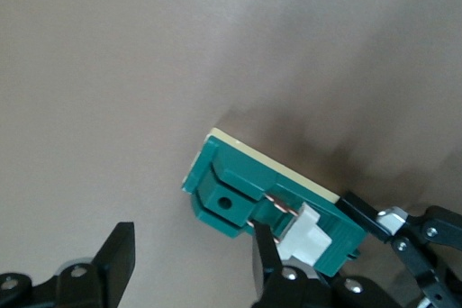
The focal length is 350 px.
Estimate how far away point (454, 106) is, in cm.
21.1
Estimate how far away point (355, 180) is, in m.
0.237
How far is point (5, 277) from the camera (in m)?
0.109
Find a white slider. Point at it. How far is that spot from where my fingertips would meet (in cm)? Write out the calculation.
Where the fingertips would meet: pixel (195, 242), depth ≈ 16.4 cm
White slider: pixel (306, 236), depth ≈ 20.8 cm
Ahead = object depth − fingertip depth = 20.8 − 16.4 = 4.4 cm
Right of the fingertips ≈ 6.4 cm
Down from the fingertips ≈ 1.3 cm
Total distance = √(ahead² + right² + down²) = √(4.4² + 6.4² + 1.3²) = 7.9 cm
